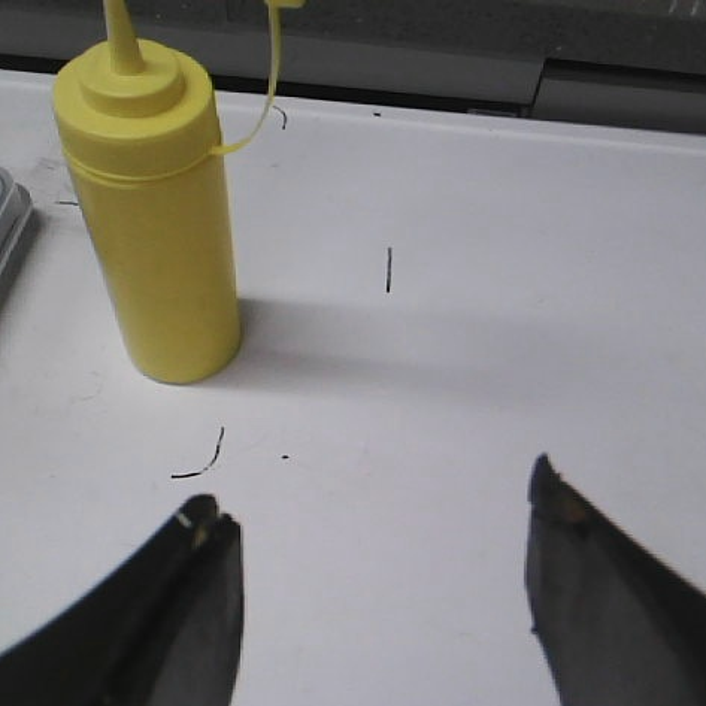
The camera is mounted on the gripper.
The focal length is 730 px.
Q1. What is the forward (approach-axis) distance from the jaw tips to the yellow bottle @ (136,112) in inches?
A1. 7 inches

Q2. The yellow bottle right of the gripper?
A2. nope

